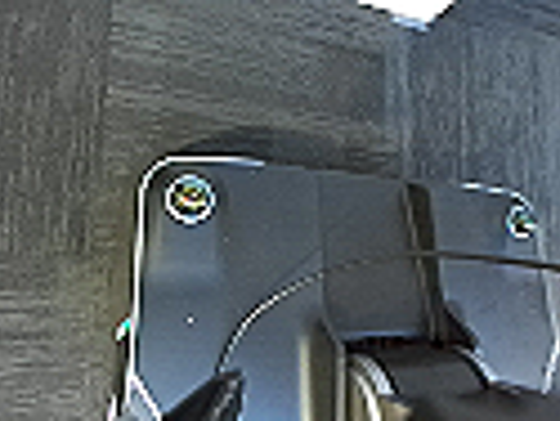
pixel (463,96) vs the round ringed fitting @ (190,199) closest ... round ringed fitting @ (190,199)
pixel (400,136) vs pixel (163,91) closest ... pixel (163,91)
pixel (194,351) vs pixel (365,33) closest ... pixel (194,351)
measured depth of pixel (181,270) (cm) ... 45.7
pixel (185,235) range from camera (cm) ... 46.8
